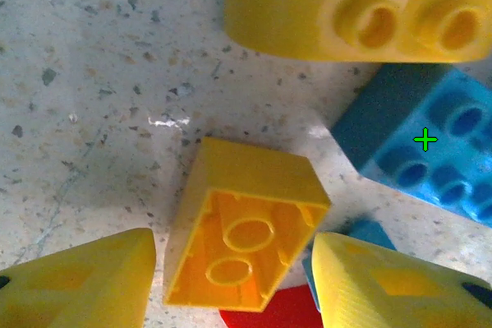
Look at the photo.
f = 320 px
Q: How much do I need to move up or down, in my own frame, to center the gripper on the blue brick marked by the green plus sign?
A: 3.7 cm up
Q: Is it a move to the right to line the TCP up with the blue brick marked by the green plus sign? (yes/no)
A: Yes
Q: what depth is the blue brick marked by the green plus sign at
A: 7.4 cm
